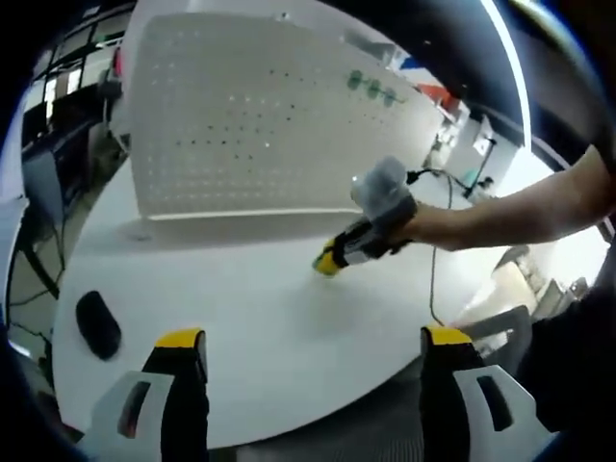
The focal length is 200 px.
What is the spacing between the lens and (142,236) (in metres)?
0.279

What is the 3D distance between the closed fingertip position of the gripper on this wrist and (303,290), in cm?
19.3

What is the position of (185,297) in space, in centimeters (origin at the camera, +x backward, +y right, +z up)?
(-23.7, -17.6, -8.7)

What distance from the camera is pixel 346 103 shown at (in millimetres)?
324

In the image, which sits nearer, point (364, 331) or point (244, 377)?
point (244, 377)

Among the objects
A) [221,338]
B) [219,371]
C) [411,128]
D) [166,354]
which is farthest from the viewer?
[411,128]

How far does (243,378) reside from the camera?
0.186 meters

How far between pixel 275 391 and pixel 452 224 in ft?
0.948

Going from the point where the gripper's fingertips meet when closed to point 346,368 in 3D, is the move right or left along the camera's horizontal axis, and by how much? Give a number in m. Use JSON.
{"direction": "right", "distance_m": 0.049}

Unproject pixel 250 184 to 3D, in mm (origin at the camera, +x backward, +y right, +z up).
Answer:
(-367, -114, 96)

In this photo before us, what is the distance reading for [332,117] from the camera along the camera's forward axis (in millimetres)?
337

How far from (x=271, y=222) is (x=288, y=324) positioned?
22.1 cm

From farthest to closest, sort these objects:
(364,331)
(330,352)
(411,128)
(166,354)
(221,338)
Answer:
(411,128), (364,331), (330,352), (221,338), (166,354)

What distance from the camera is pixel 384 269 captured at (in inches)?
15.95

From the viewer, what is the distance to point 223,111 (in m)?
0.252

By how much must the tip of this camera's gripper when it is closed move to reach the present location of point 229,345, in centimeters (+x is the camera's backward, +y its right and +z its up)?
(-8.8, -9.8, -8.5)

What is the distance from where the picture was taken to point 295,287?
313mm

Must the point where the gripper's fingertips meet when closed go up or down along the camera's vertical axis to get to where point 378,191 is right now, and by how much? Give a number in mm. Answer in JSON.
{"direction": "up", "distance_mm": 100}

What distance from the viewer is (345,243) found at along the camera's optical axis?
305mm

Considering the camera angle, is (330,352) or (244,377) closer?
(244,377)

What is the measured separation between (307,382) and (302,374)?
1.2cm

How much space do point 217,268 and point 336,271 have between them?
7.35 inches

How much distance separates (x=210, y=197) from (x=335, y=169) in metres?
0.266

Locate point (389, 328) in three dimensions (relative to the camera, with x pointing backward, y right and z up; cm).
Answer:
(-29.6, 12.9, -15.4)

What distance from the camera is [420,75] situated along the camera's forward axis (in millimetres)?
2616

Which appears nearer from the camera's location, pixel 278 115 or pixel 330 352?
pixel 330 352

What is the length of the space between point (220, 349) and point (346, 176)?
0.421 metres
